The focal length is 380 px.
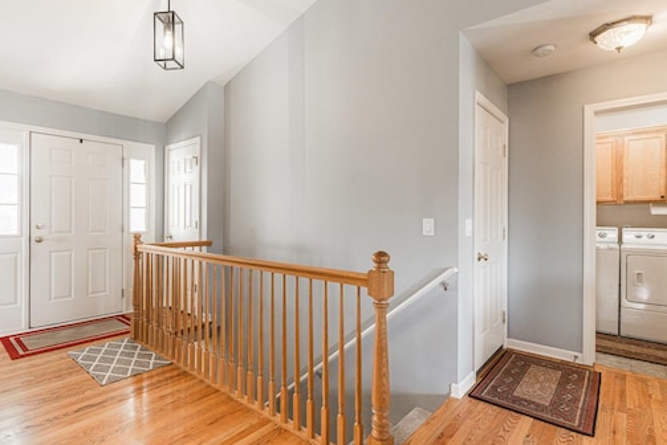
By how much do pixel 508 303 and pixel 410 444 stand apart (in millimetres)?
1895

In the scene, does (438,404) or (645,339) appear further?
(645,339)

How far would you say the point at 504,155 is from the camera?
3.36 metres

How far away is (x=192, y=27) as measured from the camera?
3265mm

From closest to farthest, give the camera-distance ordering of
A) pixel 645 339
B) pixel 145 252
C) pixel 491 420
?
pixel 491 420, pixel 145 252, pixel 645 339

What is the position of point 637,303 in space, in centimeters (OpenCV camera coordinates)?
(274, 75, 372)

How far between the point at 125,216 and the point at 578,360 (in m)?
4.58

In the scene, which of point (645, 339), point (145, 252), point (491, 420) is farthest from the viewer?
point (645, 339)

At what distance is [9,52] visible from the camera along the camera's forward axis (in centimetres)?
294

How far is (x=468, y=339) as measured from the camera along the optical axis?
263 centimetres

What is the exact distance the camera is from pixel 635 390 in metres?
2.64

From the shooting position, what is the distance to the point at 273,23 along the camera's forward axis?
11.2ft

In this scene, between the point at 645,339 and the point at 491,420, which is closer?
the point at 491,420

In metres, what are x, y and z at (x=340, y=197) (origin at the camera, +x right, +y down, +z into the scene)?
(0.04, -0.20, 3.10)

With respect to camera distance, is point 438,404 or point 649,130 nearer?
point 438,404

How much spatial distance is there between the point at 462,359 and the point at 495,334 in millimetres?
779

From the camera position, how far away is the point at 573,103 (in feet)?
10.4

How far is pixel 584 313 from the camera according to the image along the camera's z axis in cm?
309

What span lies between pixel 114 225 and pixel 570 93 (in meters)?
4.55

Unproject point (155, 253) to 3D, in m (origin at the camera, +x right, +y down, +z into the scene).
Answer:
(-1.45, 0.25, 2.94)

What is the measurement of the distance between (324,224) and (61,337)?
8.86 ft

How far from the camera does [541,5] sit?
7.38 feet

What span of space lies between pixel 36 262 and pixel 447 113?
398 cm
